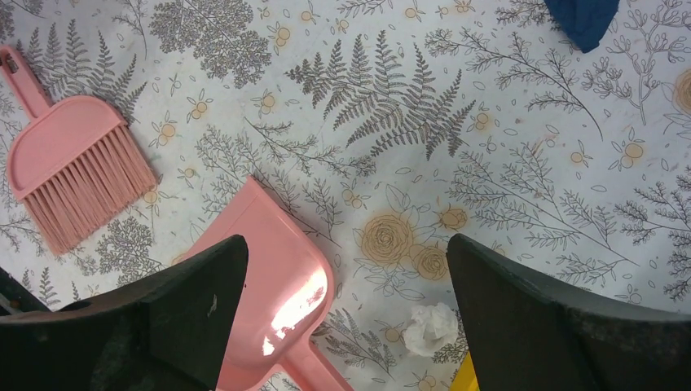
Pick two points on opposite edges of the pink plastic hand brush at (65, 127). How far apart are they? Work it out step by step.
True size: about 10.9 cm
Endpoints: (6, 167), (104, 102)
Apparent size = sqrt((104 - 6)^2 + (167 - 102)^2) = 118 px
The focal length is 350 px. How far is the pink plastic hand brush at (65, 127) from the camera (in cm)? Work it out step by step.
Distance = focal length * true size / apparent size = 350 * 10.9 / 118 = 32.3 cm
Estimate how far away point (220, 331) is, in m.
0.12
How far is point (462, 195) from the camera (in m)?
0.28
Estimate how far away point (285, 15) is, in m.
0.30
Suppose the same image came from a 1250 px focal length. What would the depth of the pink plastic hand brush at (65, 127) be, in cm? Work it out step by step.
Distance = focal length * true size / apparent size = 1250 * 10.9 / 118 = 115.5 cm
